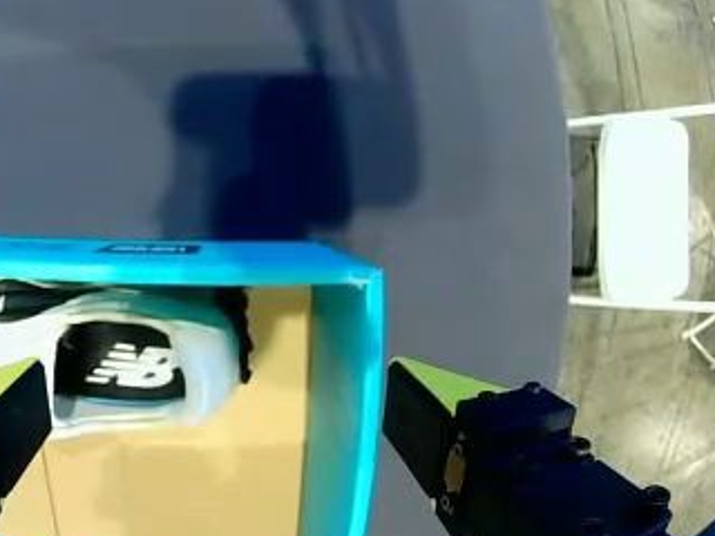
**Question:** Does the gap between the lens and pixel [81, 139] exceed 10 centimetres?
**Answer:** Yes

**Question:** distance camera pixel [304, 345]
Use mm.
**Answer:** The depth is 343 millimetres.

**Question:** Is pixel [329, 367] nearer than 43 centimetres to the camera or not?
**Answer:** Yes

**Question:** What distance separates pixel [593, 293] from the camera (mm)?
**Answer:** Roughly 1100 millimetres from the viewpoint.

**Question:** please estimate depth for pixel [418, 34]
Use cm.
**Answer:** Maybe 34.5 centimetres.

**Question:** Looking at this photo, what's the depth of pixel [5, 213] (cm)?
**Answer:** Approximately 27.6 centimetres.

